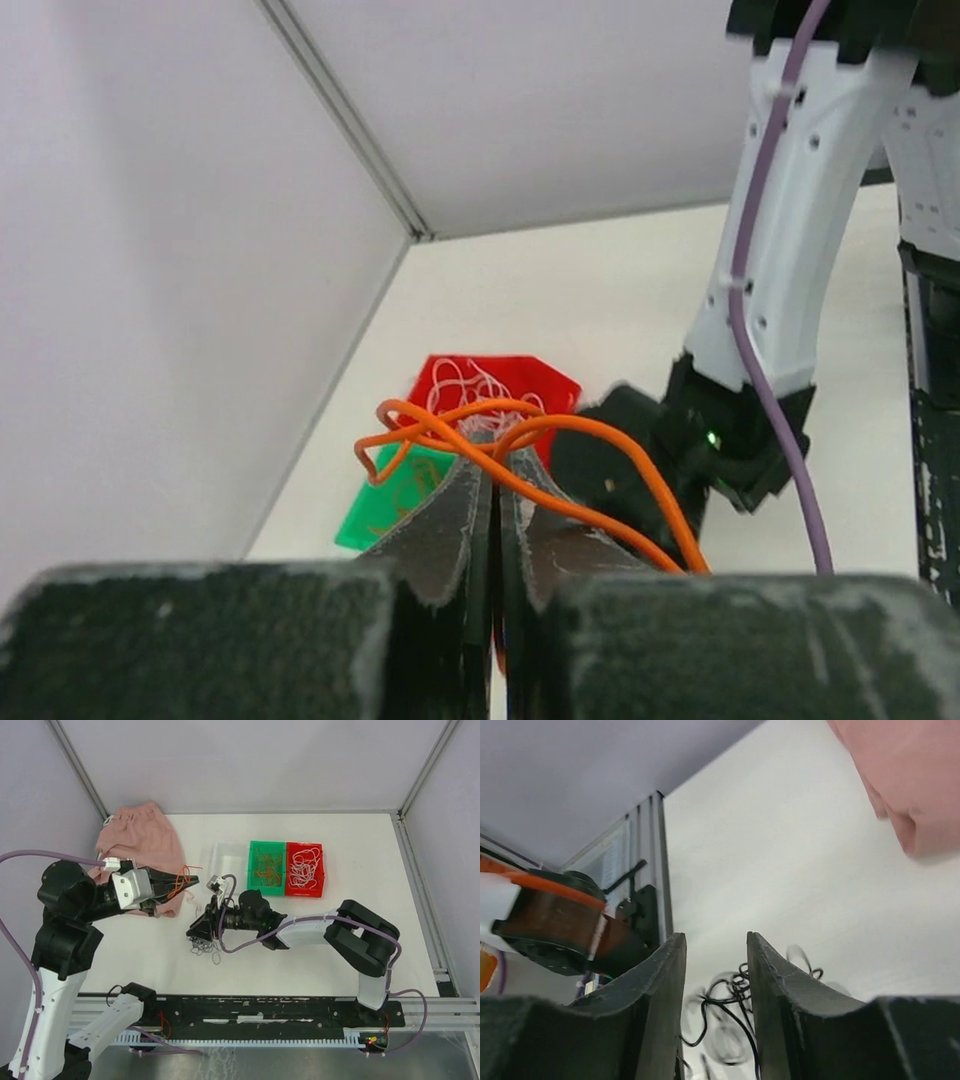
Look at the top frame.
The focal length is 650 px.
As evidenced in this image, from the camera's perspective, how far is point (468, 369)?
738 mm

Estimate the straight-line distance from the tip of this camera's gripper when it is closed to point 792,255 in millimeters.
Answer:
245

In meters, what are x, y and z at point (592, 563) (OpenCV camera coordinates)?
(0.013, 0.024, 0.075)

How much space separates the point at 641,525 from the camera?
33.6cm

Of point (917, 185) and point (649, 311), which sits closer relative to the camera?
point (917, 185)

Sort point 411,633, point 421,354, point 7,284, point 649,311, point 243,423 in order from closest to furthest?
point 411,633 < point 7,284 < point 649,311 < point 243,423 < point 421,354

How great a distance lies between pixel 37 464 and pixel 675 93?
82.4 cm

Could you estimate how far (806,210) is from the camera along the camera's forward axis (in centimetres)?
31.4

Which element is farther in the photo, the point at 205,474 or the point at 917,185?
the point at 205,474

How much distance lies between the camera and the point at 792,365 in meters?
0.35

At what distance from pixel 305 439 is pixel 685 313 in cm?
53.9

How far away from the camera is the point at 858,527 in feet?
1.69

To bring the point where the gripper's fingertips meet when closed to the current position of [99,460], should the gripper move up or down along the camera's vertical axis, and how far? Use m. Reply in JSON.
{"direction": "down", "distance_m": 0.084}

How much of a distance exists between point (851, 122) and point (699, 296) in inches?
18.05

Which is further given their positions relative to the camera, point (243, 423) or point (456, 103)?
point (456, 103)

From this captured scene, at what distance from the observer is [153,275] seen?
74.3 cm

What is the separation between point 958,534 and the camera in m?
0.48

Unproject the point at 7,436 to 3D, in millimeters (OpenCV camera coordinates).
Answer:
(-440, 72, 616)

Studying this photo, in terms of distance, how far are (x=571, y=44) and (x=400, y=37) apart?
23.3 centimetres

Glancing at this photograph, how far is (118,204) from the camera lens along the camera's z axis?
711 millimetres

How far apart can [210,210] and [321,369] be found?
265 millimetres

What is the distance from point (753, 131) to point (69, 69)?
2.236 ft

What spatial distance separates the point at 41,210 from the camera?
650 millimetres

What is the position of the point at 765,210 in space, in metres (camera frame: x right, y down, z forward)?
(0.147, -0.077, 0.327)

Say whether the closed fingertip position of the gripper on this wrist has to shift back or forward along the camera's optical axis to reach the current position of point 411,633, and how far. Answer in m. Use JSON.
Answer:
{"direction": "back", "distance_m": 0.109}

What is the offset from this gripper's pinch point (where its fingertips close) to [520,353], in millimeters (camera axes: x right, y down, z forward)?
(48, -28, 665)

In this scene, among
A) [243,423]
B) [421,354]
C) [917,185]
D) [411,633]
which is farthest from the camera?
[421,354]
